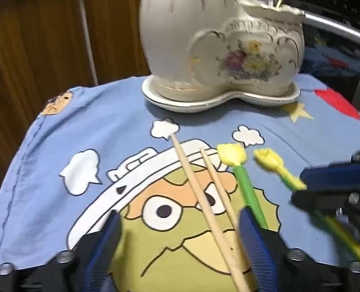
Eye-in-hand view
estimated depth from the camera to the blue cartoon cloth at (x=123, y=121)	22.2 cm
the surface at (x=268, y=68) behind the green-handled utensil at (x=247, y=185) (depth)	3.8 cm
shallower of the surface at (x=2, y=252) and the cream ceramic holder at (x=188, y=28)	the surface at (x=2, y=252)
